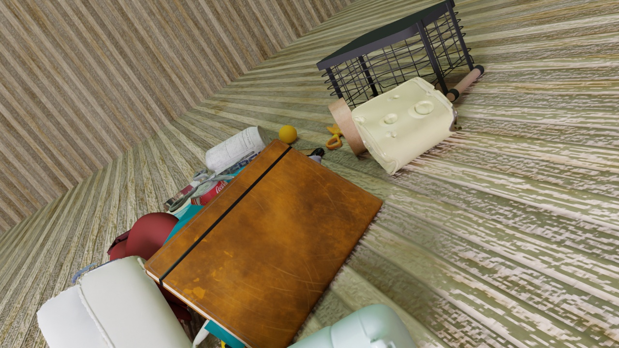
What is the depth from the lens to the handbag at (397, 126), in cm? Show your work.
Edge pixels: (365, 147), (443, 94)
Physical size parallel to the image plane ≈ 13.1 cm
Size in the image = √((443 - 365)² + (147 - 94)²) = 94 px
Focal length ≈ 440 px
Depth = focal length × physical size / size in the image = 440 × 13.1 / 94 = 61.3 cm
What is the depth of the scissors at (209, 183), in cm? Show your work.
Edge pixels: (163, 204), (257, 152)
Physical size parallel to the image plane ≈ 15.5 cm
Size in the image = √((257 - 163)² + (204 - 152)²) = 107 px
Depth = focal length × physical size / size in the image = 440 × 15.5 / 107 = 63.7 cm
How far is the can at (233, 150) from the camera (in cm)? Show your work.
Edge pixels: (206, 166), (265, 133)
Physical size parallel to the image plane ≈ 14.9 cm
Size in the image = √((265 - 206)² + (166 - 133)²) = 68 px
Depth = focal length × physical size / size in the image = 440 × 14.9 / 68 = 96.4 cm
